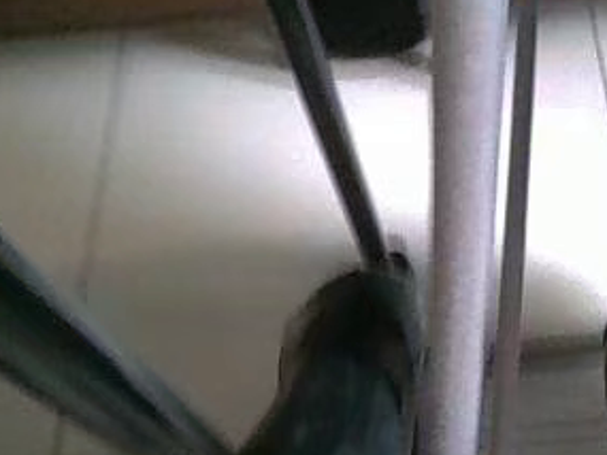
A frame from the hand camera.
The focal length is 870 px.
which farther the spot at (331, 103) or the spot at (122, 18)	spot at (122, 18)
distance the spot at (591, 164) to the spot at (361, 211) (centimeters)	31.9
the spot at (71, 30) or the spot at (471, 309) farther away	spot at (71, 30)
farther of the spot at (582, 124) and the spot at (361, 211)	spot at (582, 124)
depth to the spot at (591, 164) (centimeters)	84.1
